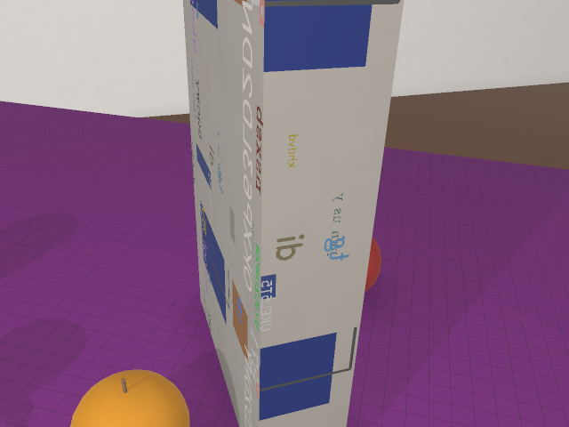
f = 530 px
between the spot at pixel <524, 199> and the spot at pixel <421, 127> which is further from camera
=> spot at pixel <421, 127>
Calculate the distance from the spot at pixel <277, 227> to the spot at pixel <296, 352>. Answer in mm. Just the number.
=> 82
camera to the spot at pixel <407, 283> distance pls
Answer in mm. Just the number.
=> 524
